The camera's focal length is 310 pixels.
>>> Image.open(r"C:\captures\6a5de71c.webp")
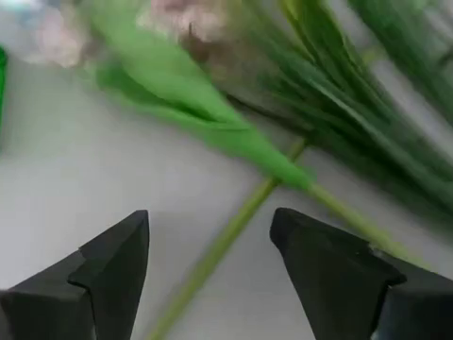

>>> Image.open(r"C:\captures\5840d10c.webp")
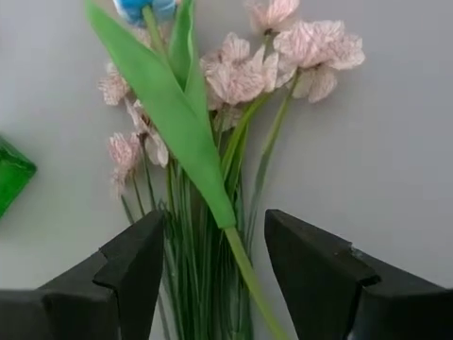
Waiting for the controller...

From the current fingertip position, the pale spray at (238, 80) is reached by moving 1.5 cm to the right, 4.7 cm up and 4.9 cm forward.
